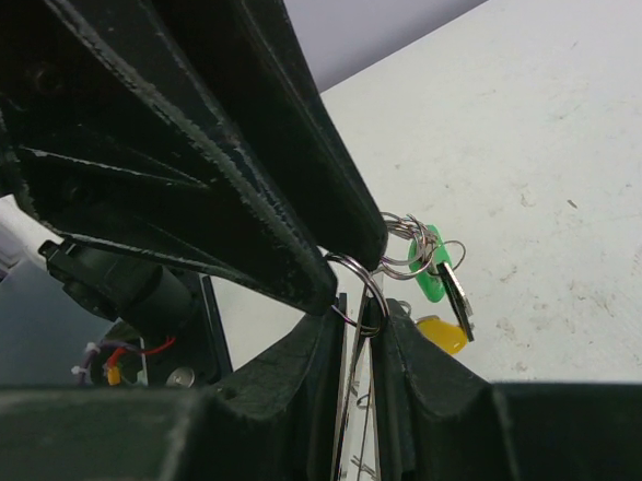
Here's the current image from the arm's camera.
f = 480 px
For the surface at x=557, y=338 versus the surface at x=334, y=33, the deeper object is the surface at x=334, y=33.
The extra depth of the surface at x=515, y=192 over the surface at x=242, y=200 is 34 centimeters.
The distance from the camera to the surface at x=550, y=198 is 43 centimeters.
